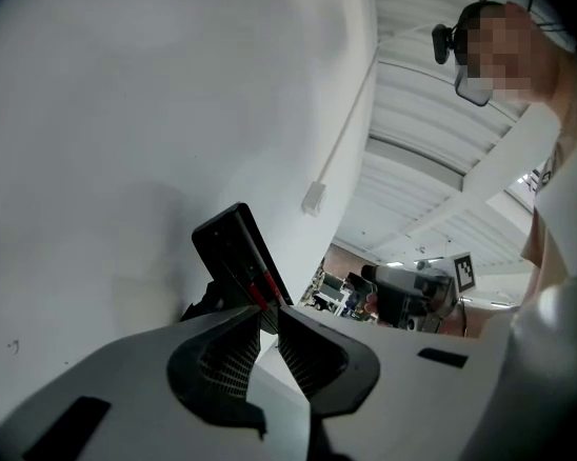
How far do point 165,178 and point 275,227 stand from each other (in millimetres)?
281

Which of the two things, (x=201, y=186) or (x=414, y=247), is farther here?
(x=414, y=247)

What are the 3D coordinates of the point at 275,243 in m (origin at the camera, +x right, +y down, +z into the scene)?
(-0.035, 0.036, 0.424)

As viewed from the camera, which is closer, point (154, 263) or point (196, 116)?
point (196, 116)

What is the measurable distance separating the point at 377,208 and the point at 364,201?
11.79 inches

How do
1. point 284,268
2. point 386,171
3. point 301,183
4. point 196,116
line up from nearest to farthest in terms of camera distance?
point 196,116 → point 301,183 → point 284,268 → point 386,171

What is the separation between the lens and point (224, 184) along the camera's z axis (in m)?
0.185

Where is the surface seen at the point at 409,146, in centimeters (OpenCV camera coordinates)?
(130.0, -87.2, 137.8)

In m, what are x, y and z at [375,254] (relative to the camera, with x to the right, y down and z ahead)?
(3.373, 0.917, 5.822)

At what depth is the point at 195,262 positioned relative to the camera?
195 mm

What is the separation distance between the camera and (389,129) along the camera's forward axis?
1329 mm

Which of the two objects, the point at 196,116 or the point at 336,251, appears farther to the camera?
the point at 336,251

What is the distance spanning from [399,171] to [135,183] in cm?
220.0

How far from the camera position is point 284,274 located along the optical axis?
67.2 cm

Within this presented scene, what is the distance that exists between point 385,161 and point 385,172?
478mm

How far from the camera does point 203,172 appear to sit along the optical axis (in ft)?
0.491

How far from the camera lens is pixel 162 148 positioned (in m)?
0.100

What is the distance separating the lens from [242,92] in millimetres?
138

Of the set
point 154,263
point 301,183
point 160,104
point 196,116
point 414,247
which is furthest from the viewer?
point 414,247

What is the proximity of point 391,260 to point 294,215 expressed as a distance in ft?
19.711

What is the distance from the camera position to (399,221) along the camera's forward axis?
9.622ft

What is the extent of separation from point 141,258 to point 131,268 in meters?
0.016

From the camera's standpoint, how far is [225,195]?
0.196m
